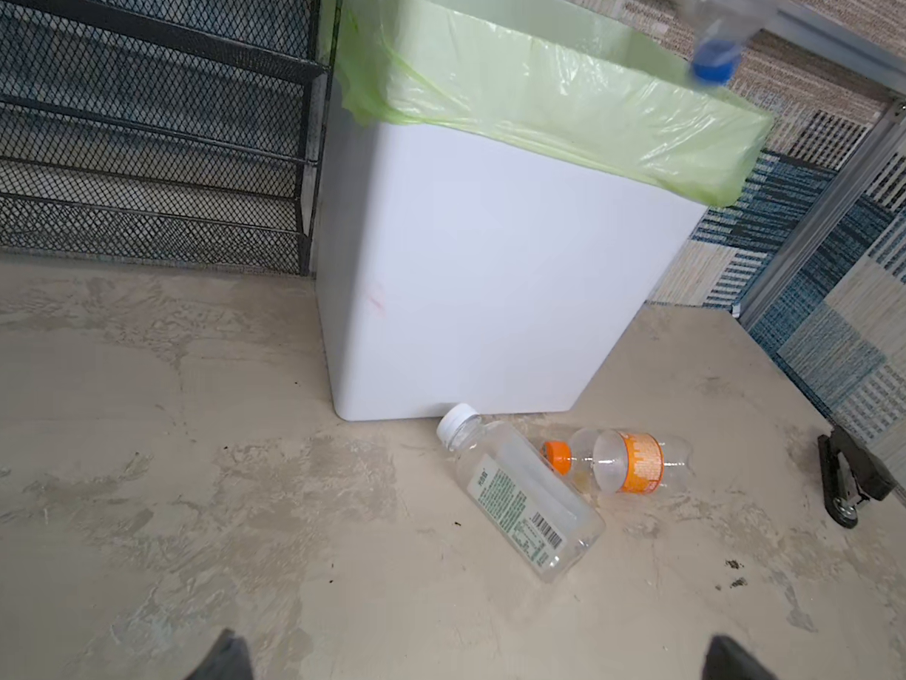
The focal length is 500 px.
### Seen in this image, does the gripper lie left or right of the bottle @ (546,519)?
left

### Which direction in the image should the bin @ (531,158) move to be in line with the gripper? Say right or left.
left

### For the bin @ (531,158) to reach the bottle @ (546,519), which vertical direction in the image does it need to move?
down

